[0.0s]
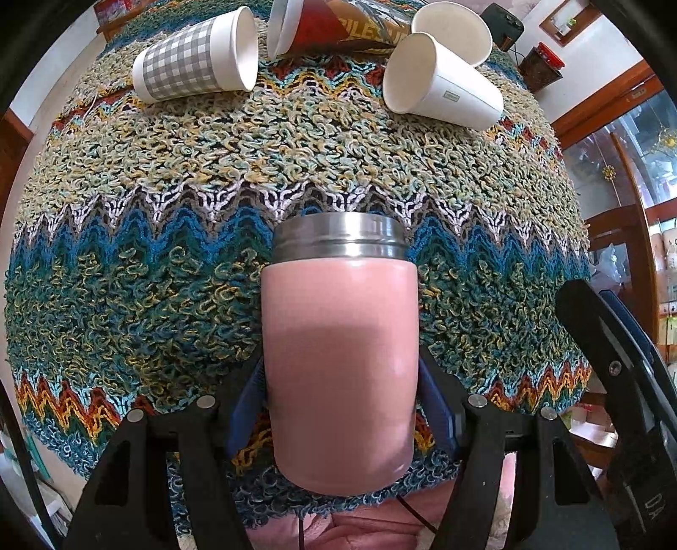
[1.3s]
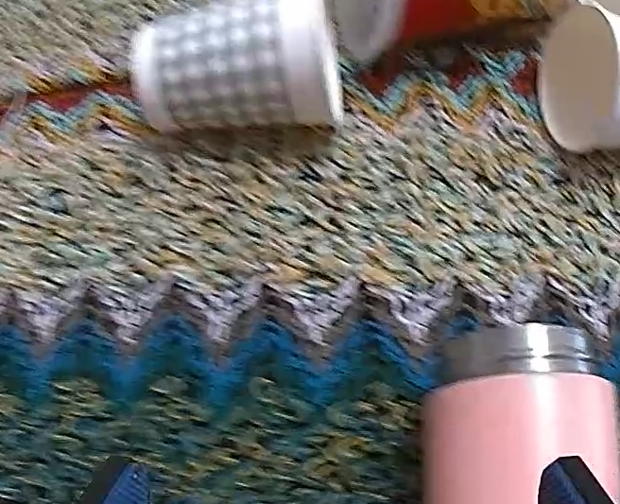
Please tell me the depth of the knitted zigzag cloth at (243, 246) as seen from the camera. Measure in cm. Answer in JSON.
{"answer_cm": 24.5}

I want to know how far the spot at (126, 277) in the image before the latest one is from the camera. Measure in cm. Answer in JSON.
{"answer_cm": 11.7}

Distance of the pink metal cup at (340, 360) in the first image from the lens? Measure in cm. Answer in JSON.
{"answer_cm": 7.7}

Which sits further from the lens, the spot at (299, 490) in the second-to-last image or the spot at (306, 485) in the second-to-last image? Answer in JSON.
{"answer": "spot at (299, 490) in the second-to-last image"}

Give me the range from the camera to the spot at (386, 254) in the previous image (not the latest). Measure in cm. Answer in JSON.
{"answer_cm": 8.5}

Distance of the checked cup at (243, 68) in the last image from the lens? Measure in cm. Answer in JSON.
{"answer_cm": 23.0}

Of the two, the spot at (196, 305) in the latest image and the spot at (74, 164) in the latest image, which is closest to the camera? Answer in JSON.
{"answer": "spot at (196, 305) in the latest image"}

